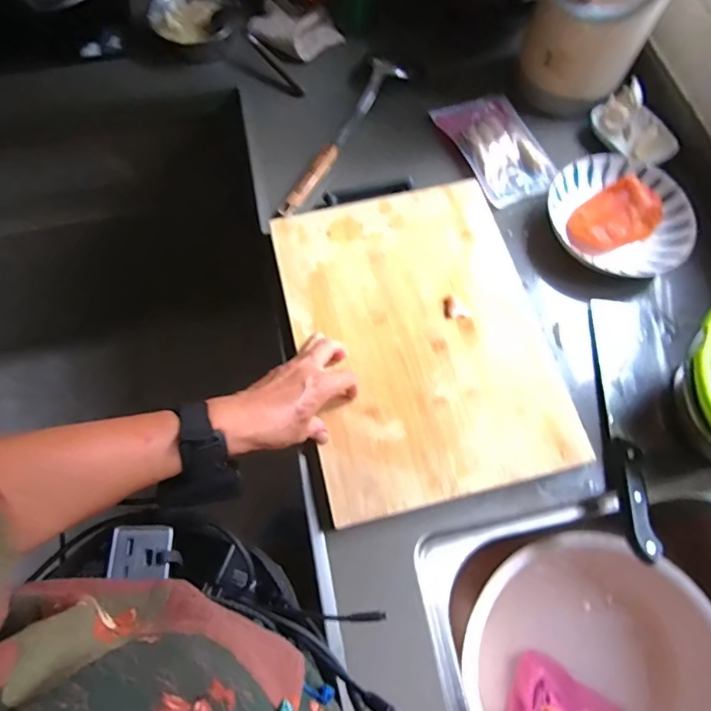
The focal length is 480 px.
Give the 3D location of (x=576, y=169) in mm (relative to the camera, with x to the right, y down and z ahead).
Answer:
(290, -243, 623)

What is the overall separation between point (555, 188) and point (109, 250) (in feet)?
3.719

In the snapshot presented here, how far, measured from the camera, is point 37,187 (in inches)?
39.14

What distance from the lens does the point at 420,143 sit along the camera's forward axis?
0.677 m

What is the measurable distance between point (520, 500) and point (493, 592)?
0.404 feet

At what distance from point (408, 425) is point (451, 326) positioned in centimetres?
13.0

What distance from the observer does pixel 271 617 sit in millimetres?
408

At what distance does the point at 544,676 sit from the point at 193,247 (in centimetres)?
130.2

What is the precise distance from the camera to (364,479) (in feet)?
1.599

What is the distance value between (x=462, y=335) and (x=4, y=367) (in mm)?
1367

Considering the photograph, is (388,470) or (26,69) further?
(26,69)

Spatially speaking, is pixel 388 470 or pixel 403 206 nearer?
pixel 388 470

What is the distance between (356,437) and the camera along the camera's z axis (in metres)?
0.503

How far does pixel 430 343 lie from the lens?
0.542 m

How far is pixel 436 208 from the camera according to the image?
1.993 ft

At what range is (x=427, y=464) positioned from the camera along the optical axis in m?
0.492

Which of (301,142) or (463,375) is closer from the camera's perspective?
(463,375)

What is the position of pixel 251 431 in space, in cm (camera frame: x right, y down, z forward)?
(-8.7, 6.4, 39.9)

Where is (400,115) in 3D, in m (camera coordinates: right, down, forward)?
(0.064, -0.345, 0.684)

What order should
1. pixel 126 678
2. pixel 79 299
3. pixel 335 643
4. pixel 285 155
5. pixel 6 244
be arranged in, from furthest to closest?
pixel 79 299, pixel 6 244, pixel 285 155, pixel 335 643, pixel 126 678

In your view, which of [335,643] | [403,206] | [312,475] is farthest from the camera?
[403,206]

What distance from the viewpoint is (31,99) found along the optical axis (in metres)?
0.795

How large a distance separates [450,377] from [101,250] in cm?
110.8
